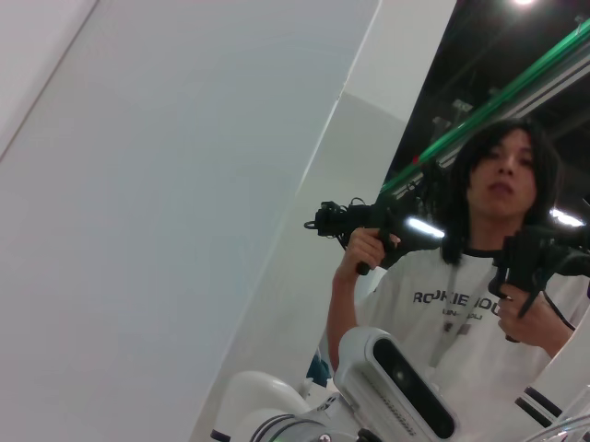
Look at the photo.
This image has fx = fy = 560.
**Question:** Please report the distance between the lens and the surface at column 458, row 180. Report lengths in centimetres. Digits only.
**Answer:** 125.2

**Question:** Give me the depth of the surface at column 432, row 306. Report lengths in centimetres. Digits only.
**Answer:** 114.1

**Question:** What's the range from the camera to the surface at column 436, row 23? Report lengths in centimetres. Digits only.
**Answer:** 199.3

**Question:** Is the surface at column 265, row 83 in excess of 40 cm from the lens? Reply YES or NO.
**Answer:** YES

